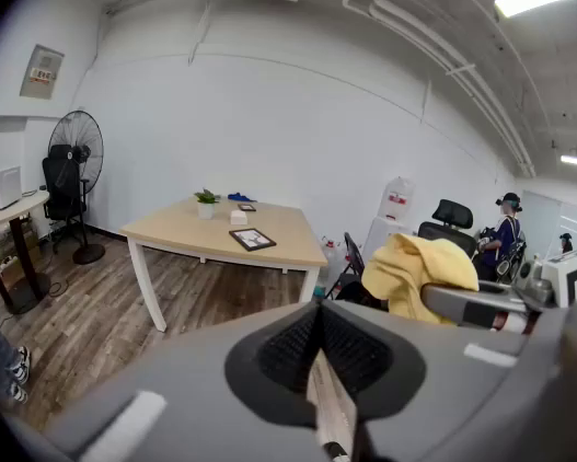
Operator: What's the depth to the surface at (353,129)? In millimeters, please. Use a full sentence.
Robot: From the viewpoint of this photo, the surface at (353,129) is 1397 millimeters away.
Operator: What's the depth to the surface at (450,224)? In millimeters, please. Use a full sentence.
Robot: From the viewpoint of this photo, the surface at (450,224) is 941 millimeters away.
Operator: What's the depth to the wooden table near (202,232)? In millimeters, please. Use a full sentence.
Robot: From the viewpoint of this photo, the wooden table near (202,232) is 774 millimeters away.
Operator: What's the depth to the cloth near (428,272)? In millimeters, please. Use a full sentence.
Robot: From the viewpoint of this photo, the cloth near (428,272) is 128 millimeters away.
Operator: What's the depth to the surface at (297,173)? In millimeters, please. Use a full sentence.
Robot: From the viewpoint of this photo, the surface at (297,173) is 1539 millimeters away.
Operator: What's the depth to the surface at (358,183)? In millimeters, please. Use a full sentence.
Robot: From the viewpoint of this photo, the surface at (358,183) is 1593 millimeters away.
